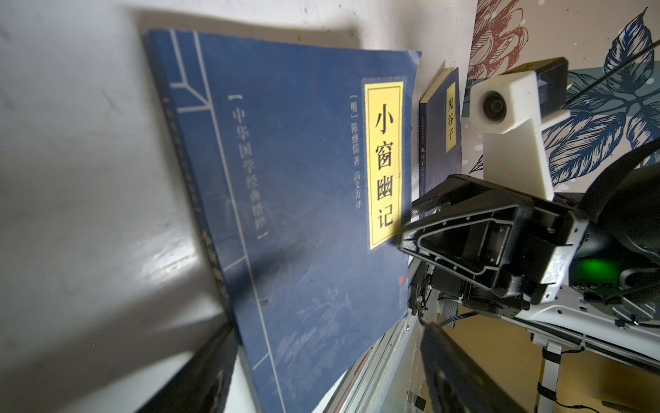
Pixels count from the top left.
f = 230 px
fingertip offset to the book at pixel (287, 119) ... Left 1.5 cm / up 7.4 cm / forward 3.3 cm
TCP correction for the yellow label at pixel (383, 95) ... Right 3.2 cm / up 7.9 cm
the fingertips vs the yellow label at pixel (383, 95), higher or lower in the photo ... Lower
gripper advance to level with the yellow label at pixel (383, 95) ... 7.8 cm
